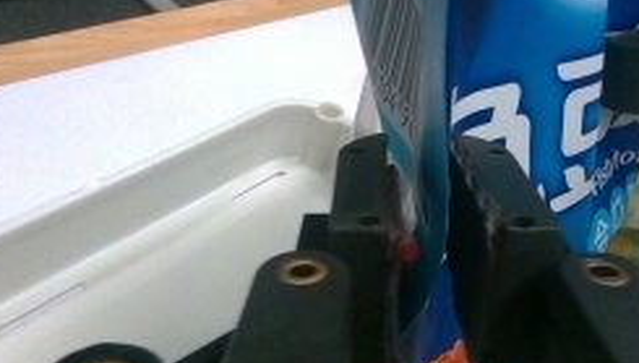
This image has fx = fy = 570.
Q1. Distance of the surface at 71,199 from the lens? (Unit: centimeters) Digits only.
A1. 23.2

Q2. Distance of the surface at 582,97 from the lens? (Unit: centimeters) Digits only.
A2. 13.4

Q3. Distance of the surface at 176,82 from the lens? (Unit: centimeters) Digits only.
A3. 37.6

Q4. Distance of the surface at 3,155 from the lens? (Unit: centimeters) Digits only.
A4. 30.2

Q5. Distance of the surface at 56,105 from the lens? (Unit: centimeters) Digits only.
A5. 33.9

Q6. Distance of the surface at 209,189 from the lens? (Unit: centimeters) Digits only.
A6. 29.0

